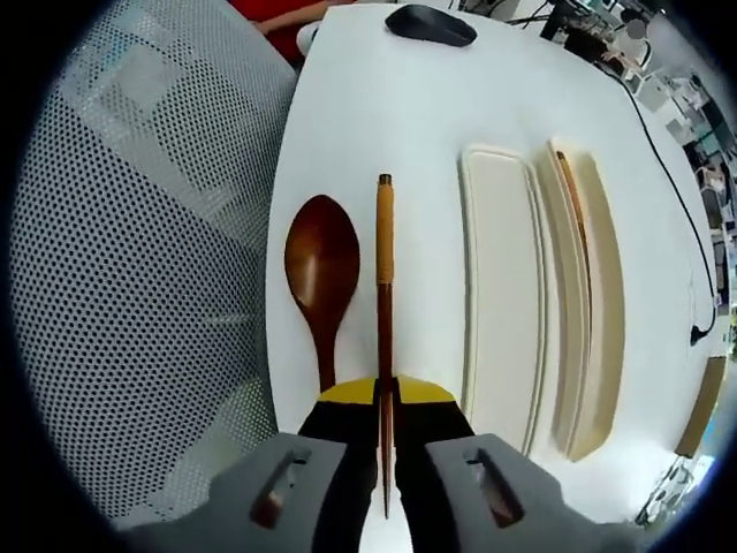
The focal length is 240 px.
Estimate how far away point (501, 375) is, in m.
0.12
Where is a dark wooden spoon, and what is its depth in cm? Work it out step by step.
Position in the image: (320, 252)
Opposite edges: (291, 293), (352, 293)
Size in pixels = 352 - 291 = 61 px
Physical size ≈ 3.2 cm
Depth = focal length · physical size / size in pixels = 240 · 3.2 / 61 = 12.6 cm
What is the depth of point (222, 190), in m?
0.12
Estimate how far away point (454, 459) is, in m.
0.05
